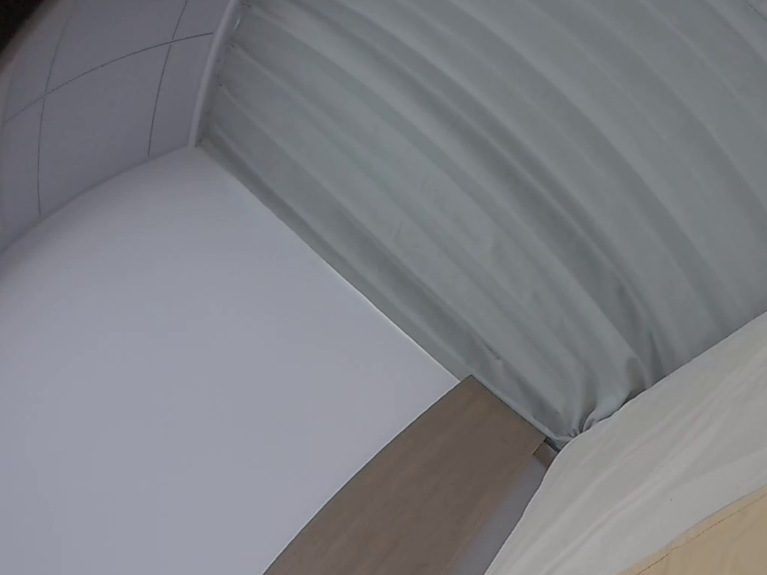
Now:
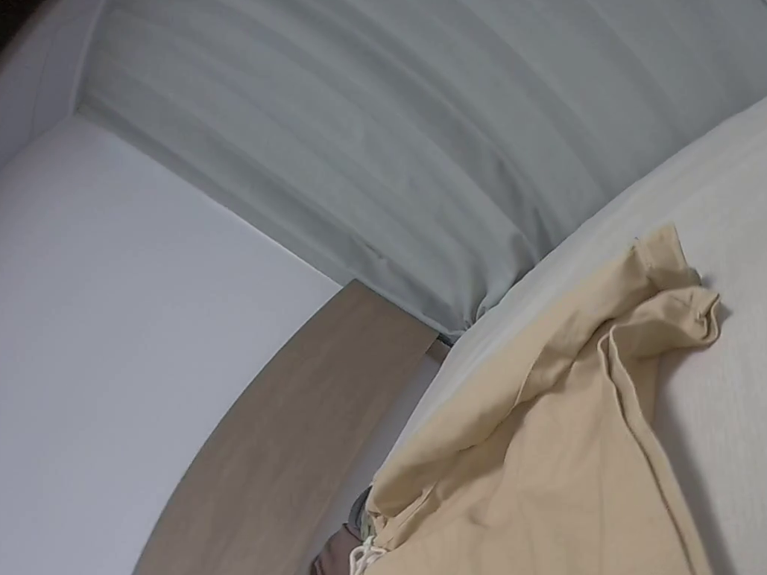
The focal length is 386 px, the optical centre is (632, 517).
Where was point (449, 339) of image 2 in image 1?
[555, 443]
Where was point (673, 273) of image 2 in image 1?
out of view
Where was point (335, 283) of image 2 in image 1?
[451, 376]
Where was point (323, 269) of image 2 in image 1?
[440, 359]
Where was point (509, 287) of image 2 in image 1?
[620, 405]
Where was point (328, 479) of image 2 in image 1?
[432, 569]
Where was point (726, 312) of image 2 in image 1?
out of view
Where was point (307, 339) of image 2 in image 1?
[424, 429]
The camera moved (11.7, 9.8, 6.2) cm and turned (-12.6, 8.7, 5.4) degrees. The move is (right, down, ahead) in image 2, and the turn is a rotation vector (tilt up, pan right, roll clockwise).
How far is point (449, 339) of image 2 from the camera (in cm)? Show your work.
Same point in image 1: (555, 443)
Lens distortion: too large to triangulate
Depth by eye ~ 130.9 cm
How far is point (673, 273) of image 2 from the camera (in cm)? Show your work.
Same point in image 1: out of view, so can't triangulate
Depth by eye ~ 17.5 cm
